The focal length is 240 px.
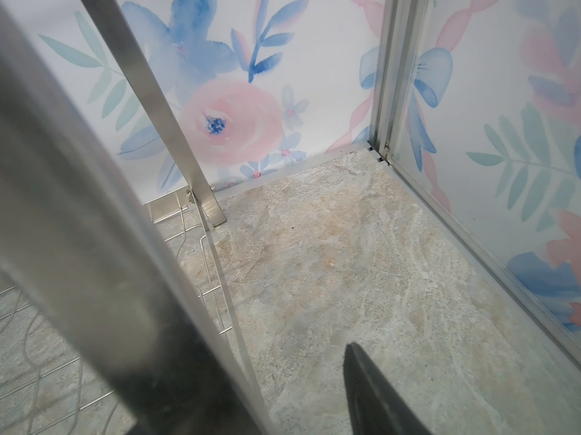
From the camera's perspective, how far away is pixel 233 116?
336 millimetres

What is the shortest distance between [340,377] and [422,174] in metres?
0.299

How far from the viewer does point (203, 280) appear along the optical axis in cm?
28.8

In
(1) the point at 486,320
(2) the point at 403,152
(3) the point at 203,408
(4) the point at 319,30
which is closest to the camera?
(3) the point at 203,408

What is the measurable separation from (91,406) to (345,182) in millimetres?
366

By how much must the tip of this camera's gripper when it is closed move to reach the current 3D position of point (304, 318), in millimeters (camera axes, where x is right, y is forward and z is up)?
(19, 153, -46)

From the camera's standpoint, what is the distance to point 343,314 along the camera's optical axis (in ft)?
0.807

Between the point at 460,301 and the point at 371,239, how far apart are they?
0.098 metres

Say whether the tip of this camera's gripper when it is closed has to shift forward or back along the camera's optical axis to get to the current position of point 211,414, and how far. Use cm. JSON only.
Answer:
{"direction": "back", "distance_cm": 3.3}

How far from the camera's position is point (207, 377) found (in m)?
0.061

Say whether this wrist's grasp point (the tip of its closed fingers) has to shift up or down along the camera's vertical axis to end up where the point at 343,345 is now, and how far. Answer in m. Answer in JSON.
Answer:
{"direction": "down", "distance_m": 0.061}

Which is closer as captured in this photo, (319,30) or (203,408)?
(203,408)

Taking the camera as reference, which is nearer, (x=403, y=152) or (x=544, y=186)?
(x=544, y=186)

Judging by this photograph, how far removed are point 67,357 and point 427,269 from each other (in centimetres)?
39.4

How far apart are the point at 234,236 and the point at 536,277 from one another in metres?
0.338

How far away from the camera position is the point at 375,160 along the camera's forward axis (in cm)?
37.1

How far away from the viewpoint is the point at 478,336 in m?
0.221

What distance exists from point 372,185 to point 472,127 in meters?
0.121

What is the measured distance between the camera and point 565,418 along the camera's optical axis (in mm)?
186

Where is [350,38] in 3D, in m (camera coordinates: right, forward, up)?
(0.075, 0.316, 0.216)

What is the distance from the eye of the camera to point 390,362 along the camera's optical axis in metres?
0.217

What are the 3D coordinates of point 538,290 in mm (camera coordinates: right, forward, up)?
(261, 271, -72)

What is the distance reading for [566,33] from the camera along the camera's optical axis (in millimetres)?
191

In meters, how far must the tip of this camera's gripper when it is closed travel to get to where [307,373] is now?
0.150

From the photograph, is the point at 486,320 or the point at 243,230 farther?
the point at 243,230

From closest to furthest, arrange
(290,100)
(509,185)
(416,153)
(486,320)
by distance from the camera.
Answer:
(486,320)
(509,185)
(290,100)
(416,153)

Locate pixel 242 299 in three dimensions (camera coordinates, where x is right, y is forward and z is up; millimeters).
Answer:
(-54, 267, -85)
